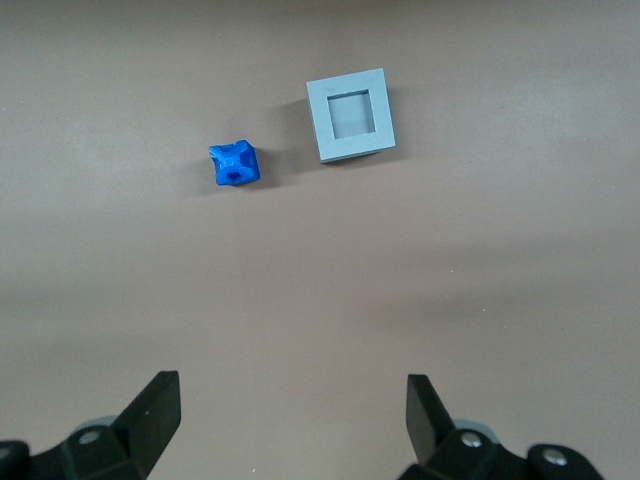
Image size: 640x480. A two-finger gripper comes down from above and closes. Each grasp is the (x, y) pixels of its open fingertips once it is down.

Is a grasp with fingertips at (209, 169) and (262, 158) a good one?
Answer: Yes

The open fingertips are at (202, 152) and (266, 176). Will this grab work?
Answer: Yes

